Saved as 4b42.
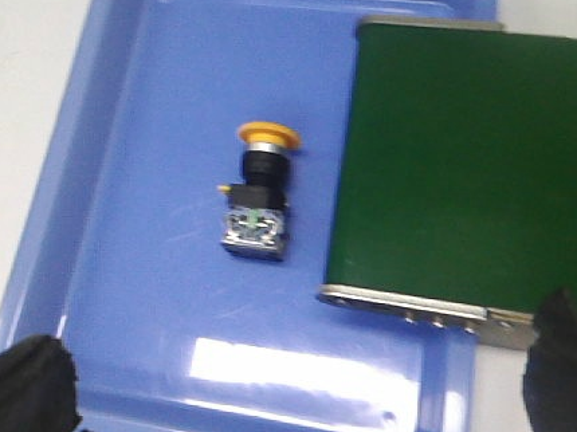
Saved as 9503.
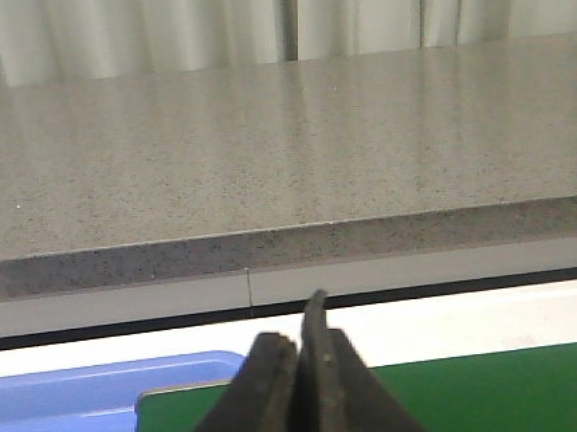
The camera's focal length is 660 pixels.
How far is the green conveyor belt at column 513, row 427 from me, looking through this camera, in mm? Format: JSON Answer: {"answer_mm": 392}
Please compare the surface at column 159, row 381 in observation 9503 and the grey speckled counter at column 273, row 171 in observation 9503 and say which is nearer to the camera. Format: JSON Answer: {"answer": "surface at column 159, row 381 in observation 9503"}
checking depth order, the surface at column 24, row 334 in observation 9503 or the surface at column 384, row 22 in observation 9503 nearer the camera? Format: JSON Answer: {"answer": "surface at column 24, row 334 in observation 9503"}
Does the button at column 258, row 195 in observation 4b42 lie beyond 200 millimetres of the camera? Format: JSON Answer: {"answer": true}
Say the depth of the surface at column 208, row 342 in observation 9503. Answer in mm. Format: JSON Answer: {"answer_mm": 605}
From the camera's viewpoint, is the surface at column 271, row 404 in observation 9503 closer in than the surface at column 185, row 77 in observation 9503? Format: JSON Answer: {"answer": true}
